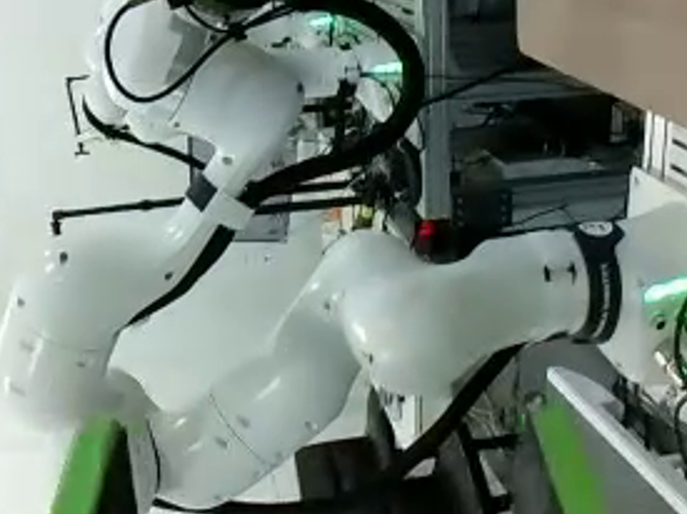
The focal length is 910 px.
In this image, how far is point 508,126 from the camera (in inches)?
90.60

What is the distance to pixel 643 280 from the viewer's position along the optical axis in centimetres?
87.3

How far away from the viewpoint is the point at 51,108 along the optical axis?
472.3 centimetres

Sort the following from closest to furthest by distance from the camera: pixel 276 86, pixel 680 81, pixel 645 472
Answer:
pixel 680 81
pixel 276 86
pixel 645 472

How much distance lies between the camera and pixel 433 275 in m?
0.83

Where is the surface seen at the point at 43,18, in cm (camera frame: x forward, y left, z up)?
(454.7, 160.0, 127.1)

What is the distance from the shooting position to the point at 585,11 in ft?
2.75

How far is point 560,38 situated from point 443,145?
100.8 cm

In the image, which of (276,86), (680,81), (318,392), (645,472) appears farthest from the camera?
(645,472)

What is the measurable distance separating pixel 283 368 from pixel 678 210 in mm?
441

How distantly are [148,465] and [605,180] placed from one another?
62.71 inches

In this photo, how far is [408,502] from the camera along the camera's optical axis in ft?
8.30

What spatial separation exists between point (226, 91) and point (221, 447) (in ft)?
1.10

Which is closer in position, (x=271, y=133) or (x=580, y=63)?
(x=271, y=133)

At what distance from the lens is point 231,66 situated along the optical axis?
0.76 meters

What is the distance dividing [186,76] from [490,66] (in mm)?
1817

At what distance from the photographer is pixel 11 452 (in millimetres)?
3702

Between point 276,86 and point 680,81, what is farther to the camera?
point 276,86

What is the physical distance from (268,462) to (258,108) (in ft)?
1.11

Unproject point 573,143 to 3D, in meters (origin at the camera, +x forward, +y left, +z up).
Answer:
(2.296, -0.600, 0.291)

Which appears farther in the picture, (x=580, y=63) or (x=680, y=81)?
(x=580, y=63)

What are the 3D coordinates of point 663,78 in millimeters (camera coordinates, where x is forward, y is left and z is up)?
(722, -271, 147)

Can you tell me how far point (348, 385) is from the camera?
87.3 cm
